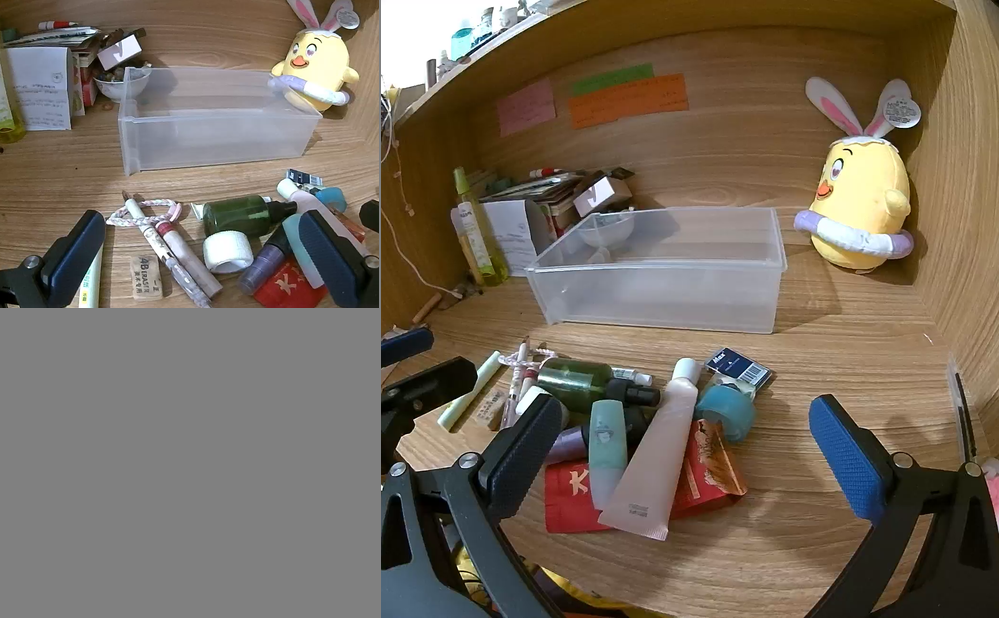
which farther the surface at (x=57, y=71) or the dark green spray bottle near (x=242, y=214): the surface at (x=57, y=71)
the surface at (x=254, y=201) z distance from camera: 207 millimeters
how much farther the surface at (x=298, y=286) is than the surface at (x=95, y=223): 69 millimeters
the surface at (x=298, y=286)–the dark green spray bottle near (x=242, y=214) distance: 86 millimeters
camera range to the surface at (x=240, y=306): 160 millimeters
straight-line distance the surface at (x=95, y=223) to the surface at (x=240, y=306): 141 millimeters
